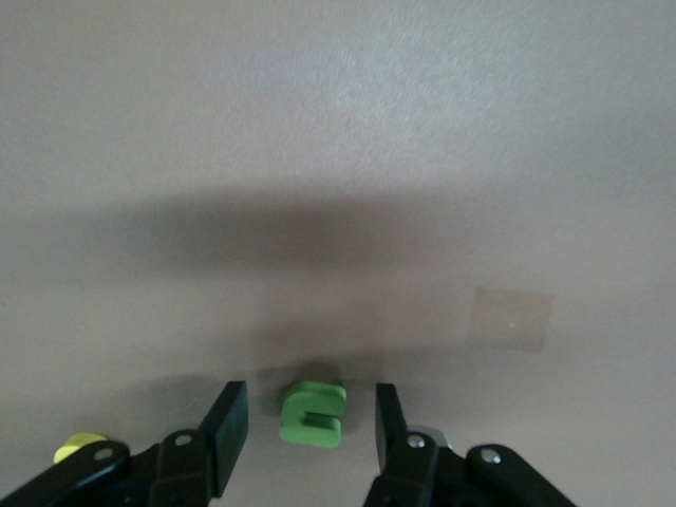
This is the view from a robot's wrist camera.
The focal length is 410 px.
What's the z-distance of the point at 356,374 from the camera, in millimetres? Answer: 161
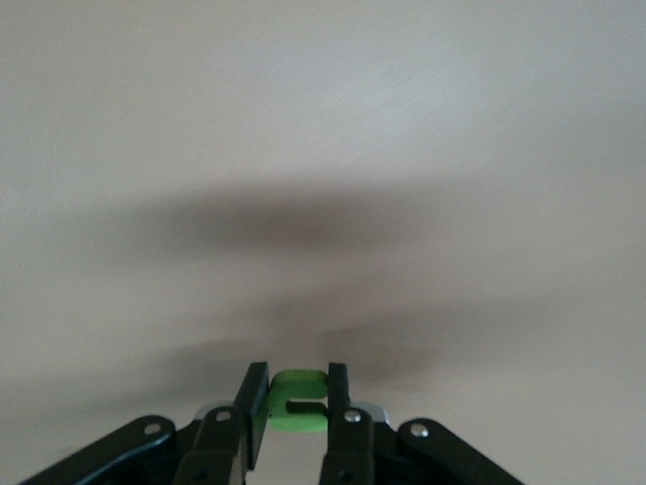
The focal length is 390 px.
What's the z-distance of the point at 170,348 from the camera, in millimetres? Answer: 189
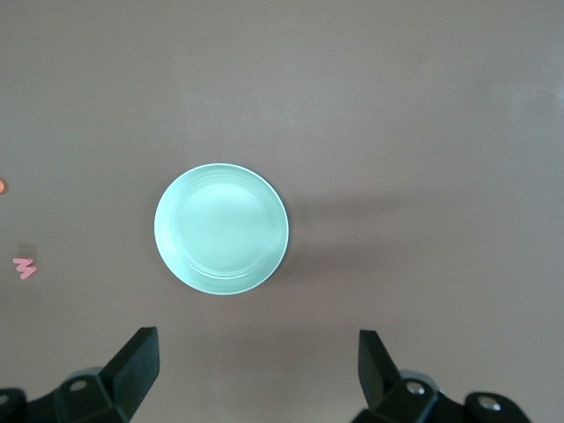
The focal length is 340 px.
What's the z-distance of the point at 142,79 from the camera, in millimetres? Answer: 495
